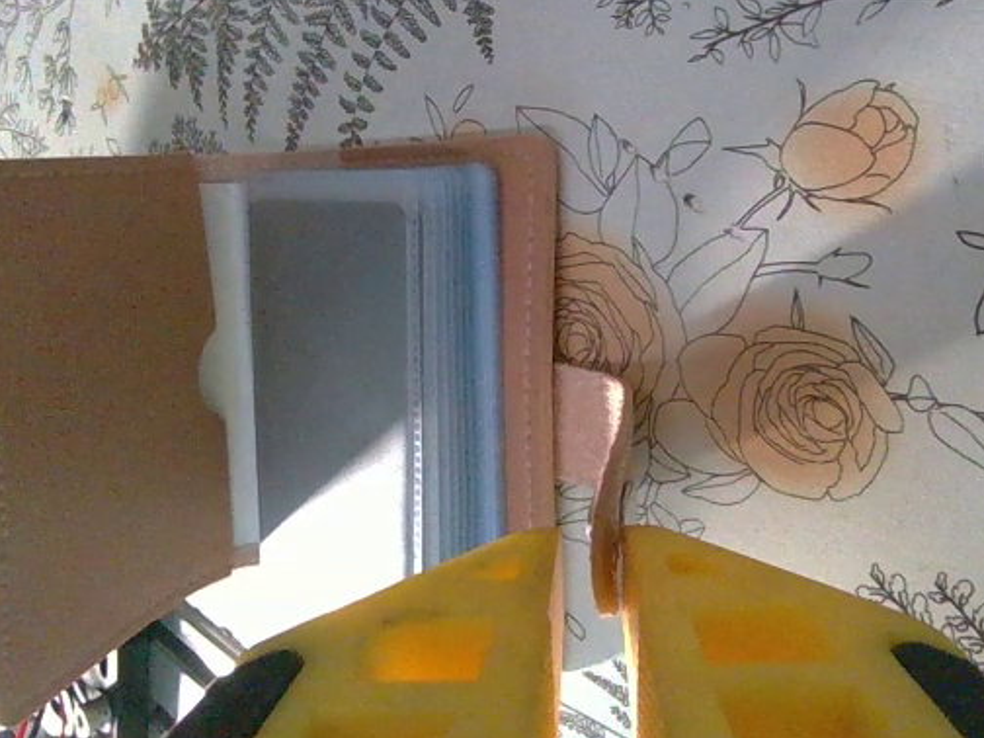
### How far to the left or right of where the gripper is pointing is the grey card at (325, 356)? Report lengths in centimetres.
5.3 cm to the left

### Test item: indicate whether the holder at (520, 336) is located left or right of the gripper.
left

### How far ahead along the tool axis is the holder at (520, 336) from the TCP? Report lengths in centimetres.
approx. 5.0 cm

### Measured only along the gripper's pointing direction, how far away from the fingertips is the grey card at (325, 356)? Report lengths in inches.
approx. 2.5 in

